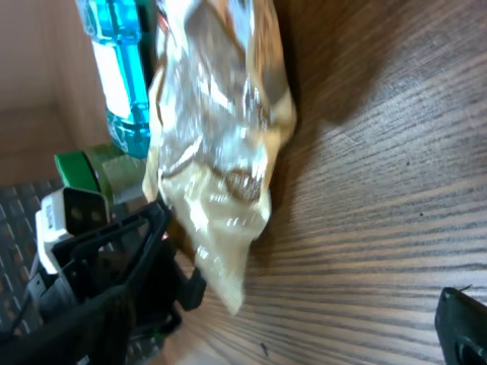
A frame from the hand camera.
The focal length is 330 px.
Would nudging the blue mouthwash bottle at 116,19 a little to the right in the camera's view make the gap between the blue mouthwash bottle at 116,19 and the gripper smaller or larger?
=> smaller
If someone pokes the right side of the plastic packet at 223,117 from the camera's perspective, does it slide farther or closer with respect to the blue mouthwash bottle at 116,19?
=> closer
